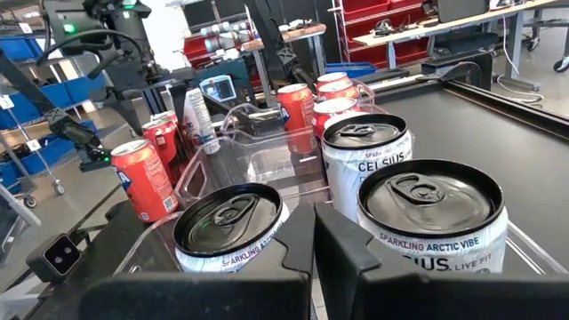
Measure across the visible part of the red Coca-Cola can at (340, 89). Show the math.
True span ~ 5.9 cm
Opposite edges: (318, 91), (356, 89)
Apparent span = sqrt((356 - 318)**2 + (91 - 89)**2) = 38 px
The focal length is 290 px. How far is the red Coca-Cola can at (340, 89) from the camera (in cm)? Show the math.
Depth = focal length * true span / apparent span = 290 * 5.9 / 38 = 45.0 cm
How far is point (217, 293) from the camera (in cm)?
3.4
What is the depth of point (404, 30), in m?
2.940
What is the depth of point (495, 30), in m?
3.335
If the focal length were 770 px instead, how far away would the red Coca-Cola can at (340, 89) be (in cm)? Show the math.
Depth = focal length * true span / apparent span = 770 * 5.9 / 38 = 119.6 cm
